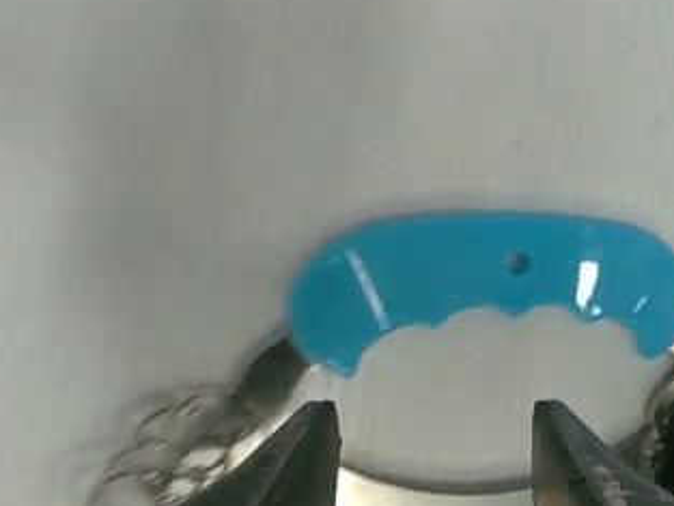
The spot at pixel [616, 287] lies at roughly 8.6 inches from the camera.
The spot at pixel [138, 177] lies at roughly 7.2 inches from the camera.
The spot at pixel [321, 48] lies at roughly 7.5 inches from the camera.
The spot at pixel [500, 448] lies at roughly 8.5 inches from the camera.
